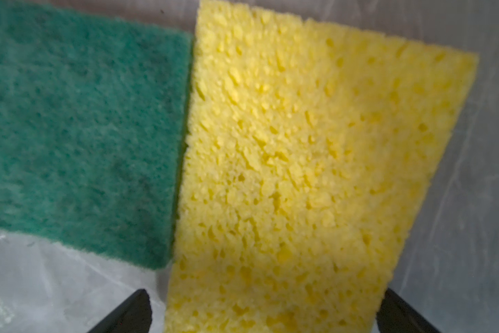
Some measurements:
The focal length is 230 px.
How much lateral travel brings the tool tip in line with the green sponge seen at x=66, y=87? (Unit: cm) 5.9 left
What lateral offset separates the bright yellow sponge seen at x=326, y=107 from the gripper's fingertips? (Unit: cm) 1.8 right
